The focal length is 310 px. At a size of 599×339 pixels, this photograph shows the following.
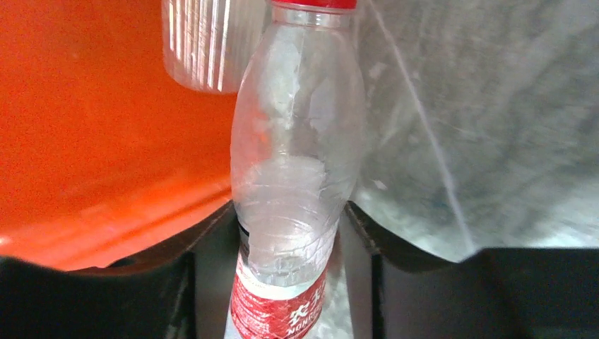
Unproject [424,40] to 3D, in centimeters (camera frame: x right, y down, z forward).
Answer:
(4.5, -4.8, 11.4)

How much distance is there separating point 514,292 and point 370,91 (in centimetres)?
11.8

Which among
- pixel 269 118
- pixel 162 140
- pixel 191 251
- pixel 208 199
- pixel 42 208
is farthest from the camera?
pixel 208 199

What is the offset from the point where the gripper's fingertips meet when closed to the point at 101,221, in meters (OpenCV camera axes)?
(-0.095, 0.008, 0.001)

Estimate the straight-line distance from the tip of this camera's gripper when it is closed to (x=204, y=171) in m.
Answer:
0.064

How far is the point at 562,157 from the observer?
9.4 cm

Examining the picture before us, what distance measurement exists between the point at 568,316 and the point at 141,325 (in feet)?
0.222

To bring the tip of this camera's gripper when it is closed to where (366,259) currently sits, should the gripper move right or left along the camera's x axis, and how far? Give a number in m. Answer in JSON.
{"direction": "right", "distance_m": 0.023}

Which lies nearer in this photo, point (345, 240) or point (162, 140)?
point (345, 240)

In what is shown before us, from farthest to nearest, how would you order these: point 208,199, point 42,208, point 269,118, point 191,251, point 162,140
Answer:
point 208,199, point 162,140, point 42,208, point 269,118, point 191,251

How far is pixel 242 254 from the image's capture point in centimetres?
13.2

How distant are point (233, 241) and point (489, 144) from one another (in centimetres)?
10.4

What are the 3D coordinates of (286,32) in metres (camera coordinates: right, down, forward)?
(-0.007, -0.050, 0.112)

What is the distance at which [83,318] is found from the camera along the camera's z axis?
0.047 m

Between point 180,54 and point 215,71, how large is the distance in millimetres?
18

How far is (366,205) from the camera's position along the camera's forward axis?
16.3 centimetres

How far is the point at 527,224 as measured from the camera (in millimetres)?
107

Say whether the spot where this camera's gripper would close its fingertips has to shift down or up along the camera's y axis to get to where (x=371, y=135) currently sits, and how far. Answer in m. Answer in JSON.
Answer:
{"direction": "up", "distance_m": 0.034}

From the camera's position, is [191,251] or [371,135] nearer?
[191,251]

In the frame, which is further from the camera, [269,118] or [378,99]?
[378,99]

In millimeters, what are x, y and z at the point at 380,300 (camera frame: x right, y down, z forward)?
(18, 32, 73)

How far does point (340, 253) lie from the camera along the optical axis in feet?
0.626

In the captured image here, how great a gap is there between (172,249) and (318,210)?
6.0 cm

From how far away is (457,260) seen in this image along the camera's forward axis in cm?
13.2

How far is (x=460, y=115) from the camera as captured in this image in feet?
0.370

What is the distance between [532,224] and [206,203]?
16.4cm

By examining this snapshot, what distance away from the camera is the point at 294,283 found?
0.436 ft
